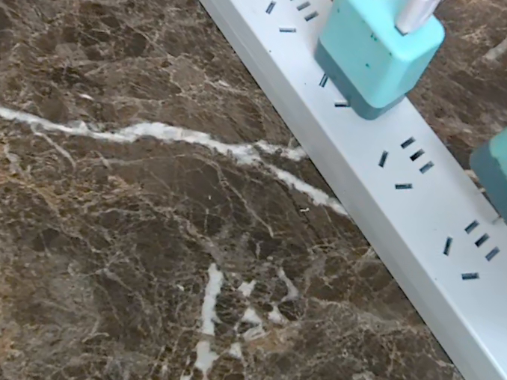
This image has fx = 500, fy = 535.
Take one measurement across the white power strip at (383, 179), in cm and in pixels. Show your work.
Actual size ≈ 4.8 cm
Edges: (347, 207), (437, 138)
Apparent size = √((437 − 347)² + (207 − 138)²) = 113 px
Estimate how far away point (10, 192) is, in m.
0.206
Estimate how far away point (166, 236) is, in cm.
21.1
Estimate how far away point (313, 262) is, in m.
0.219
